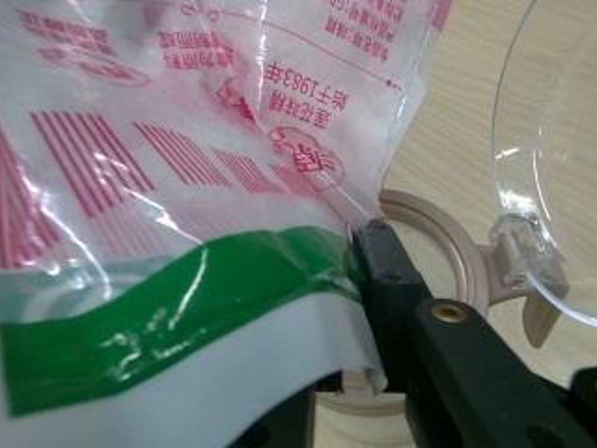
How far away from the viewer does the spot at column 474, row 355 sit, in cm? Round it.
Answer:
6 cm
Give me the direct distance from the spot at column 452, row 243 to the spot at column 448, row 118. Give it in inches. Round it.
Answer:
7 in
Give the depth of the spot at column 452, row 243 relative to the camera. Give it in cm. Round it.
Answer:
14 cm
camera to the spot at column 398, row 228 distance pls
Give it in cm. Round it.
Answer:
15 cm
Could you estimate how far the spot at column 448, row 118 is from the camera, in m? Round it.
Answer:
0.30 m
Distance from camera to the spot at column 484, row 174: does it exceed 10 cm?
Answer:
Yes
